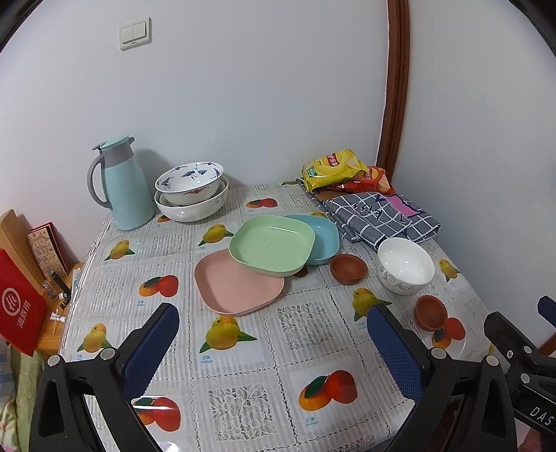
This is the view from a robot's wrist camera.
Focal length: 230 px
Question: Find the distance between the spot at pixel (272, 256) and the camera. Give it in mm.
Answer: 405 mm

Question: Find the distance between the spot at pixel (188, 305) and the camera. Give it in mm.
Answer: 347 mm

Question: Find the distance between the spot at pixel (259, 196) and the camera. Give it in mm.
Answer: 637 mm

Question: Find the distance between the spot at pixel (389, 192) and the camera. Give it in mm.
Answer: 595 mm

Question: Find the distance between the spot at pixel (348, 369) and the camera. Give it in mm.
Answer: 262 mm

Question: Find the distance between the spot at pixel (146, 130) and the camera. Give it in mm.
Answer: 515 mm

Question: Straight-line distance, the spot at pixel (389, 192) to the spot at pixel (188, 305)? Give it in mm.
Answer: 587 mm

